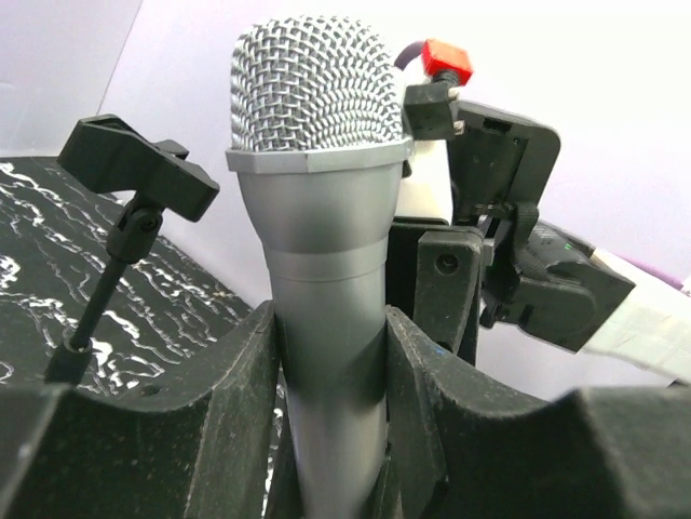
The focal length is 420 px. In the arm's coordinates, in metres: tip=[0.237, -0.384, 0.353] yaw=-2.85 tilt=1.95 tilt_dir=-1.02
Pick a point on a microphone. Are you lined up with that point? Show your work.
Microphone: pixel (320, 148)
Going straight down, the gripper lands: below the image
Gap right in the image ≈ -0.036 m
Gap up in the image ≈ -0.029 m, after correcting for the viewing angle (in raw pixels, the point is above the landing spot)
Image right, in the arm's axes = (cos(yaw), sin(yaw)) = (cos(-2.85), sin(-2.85)) = (-0.958, -0.287)
Image up, in the arm's axes = (-sin(yaw), cos(yaw)) = (0.287, -0.958)
Move = gap right × image right + gap up × image up = -0.036 × (-0.958, -0.287) + (-0.029) × (0.287, -0.958) = (0.026, 0.038) m
New position = tip + move = (0.237, -0.384) + (0.026, 0.038) = (0.263, -0.346) m
Length of the move = √(0.026² + 0.038²) = 0.046 m
Lined up (within 0.02 m)? 0.046 ≥ 0.02, so no
